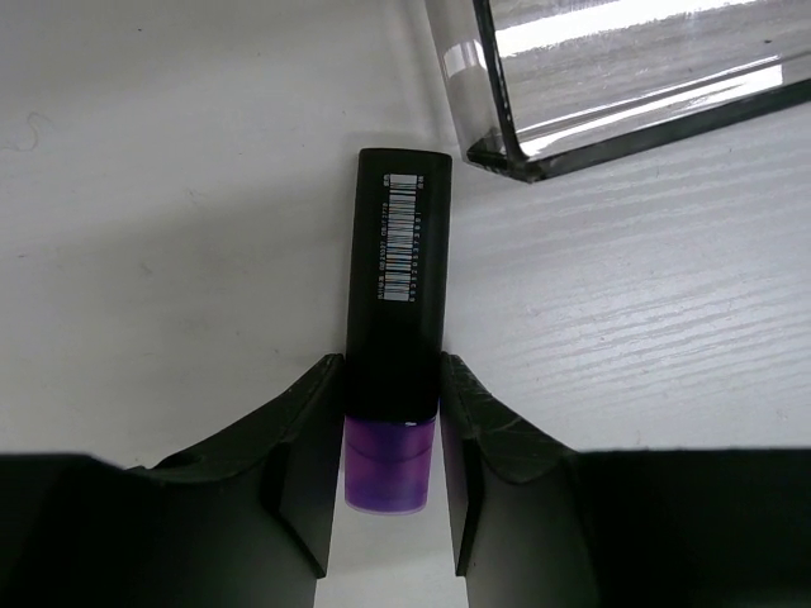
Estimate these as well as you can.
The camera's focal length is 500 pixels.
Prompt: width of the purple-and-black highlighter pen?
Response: 2.6 centimetres.

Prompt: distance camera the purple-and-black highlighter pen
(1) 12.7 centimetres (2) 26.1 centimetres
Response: 1

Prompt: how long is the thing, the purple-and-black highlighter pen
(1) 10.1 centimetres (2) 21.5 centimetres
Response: 1

